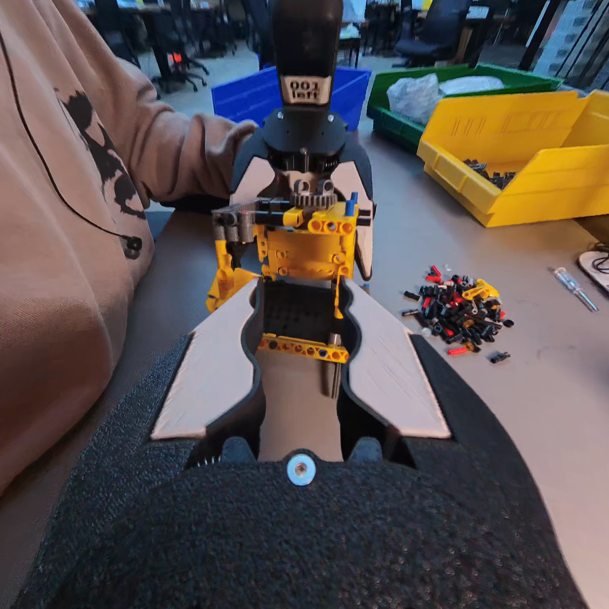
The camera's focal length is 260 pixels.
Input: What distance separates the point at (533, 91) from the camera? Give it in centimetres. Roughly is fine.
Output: Approximately 47 cm
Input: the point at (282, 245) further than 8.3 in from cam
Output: No
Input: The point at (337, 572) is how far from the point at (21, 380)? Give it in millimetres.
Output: Approximately 217 mm
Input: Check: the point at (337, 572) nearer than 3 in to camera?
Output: Yes
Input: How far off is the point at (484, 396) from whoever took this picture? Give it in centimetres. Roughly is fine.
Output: Approximately 20 cm
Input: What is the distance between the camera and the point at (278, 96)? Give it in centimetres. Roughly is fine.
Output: Approximately 60 cm
